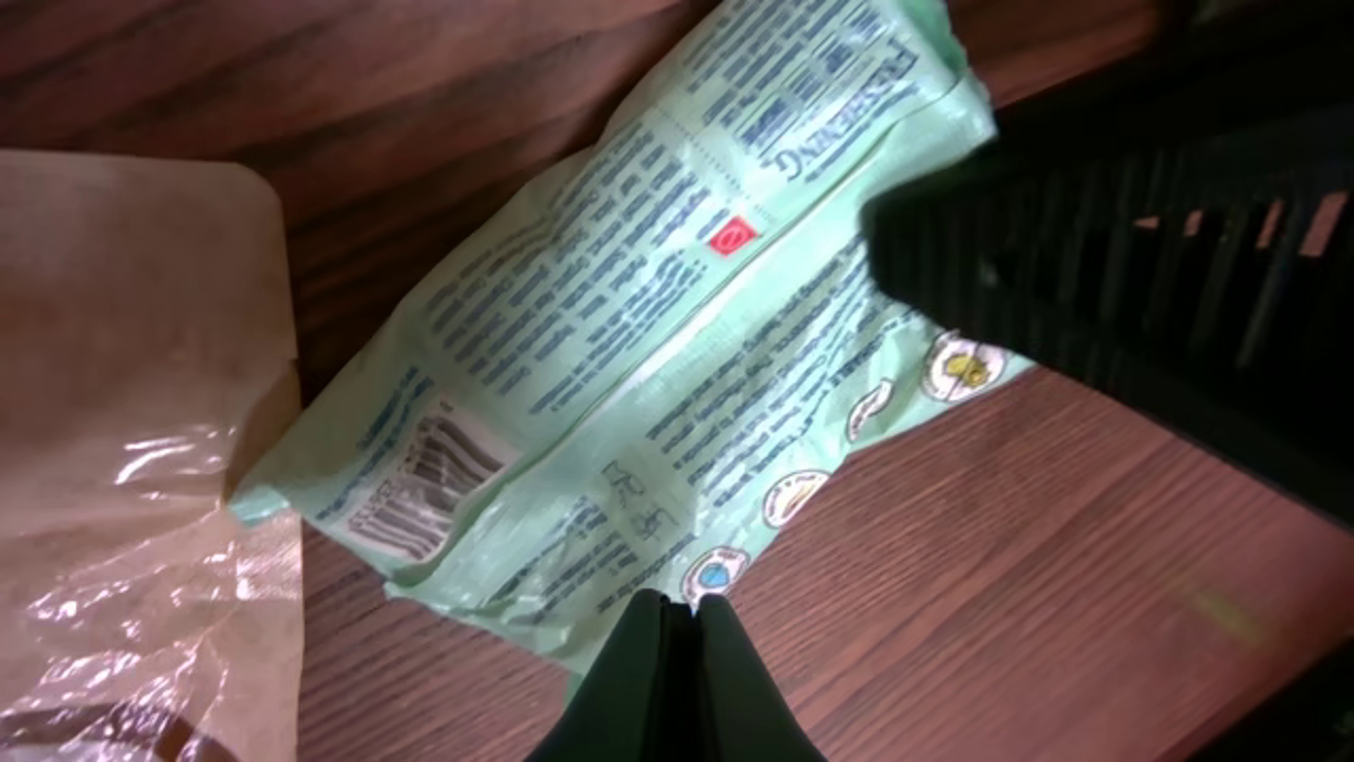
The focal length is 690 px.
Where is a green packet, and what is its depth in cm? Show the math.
Position in the image: (599, 409)
Edge pixels: (421, 600), (979, 87)
Size in the image = sqrt((979 - 421)^2 + (600 - 87)^2) = 758 px
Actual size: about 11.0 cm
Distance = focal length * actual size / size in the image = 690 * 11.0 / 758 = 10.0 cm
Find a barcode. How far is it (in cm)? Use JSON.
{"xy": [403, 521], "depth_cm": 10.2}
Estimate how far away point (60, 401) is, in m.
0.09
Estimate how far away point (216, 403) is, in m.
0.10
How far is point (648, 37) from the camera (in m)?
0.11
